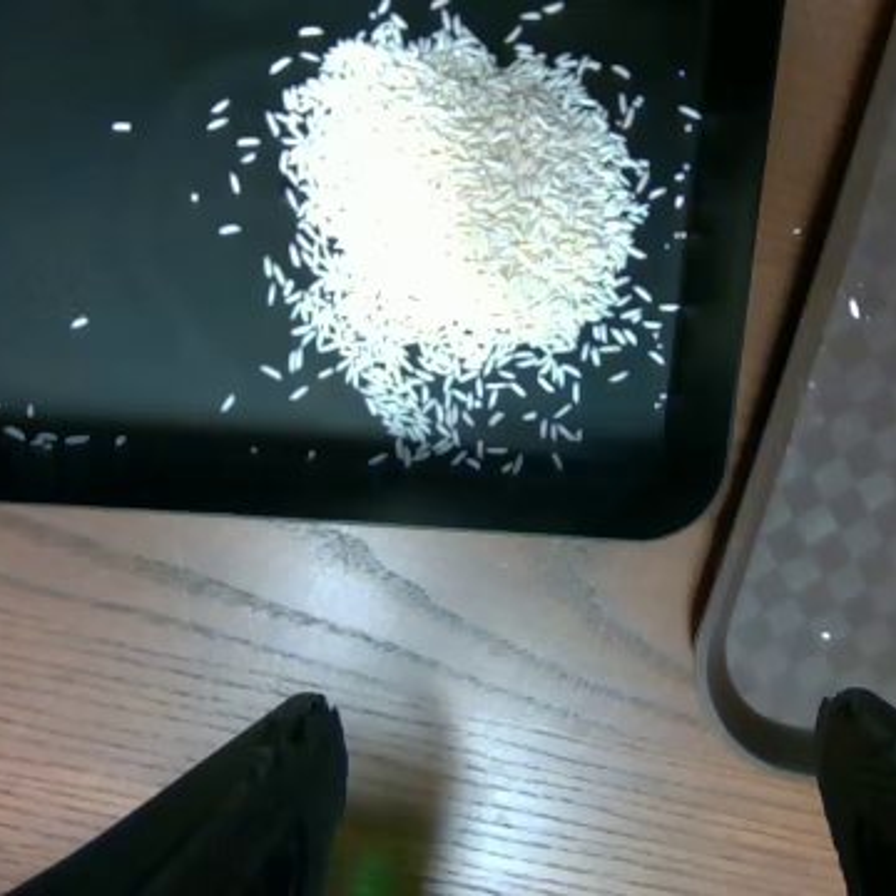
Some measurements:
(1) Can you see if the black tray at pixel column 1, row 220 is left of the fingertips?
Solution: yep
(2) How far away from the viewer does the black tray at pixel column 1, row 220 sit? Tell me briefly.
Solution: The black tray at pixel column 1, row 220 sits about 23.8 centimeters away.
(3) In the camera on the hand, the black tray at pixel column 1, row 220 is how much up or down from the gripper center line? Tell me briefly.
Solution: It's 2.9 centimeters up.
